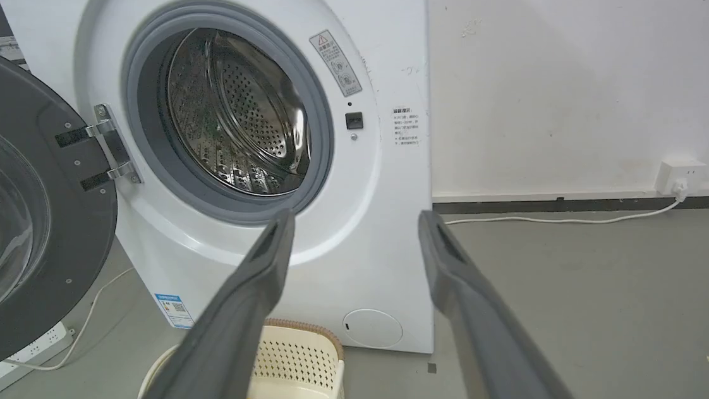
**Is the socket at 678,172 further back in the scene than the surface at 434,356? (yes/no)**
Yes.

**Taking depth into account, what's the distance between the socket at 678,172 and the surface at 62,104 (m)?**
1.353 m.

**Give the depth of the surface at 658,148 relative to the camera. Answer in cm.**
81.8 cm.

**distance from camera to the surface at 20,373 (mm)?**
678 mm.

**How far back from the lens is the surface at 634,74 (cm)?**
74.8 cm.

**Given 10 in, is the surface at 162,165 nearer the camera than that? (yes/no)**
No.

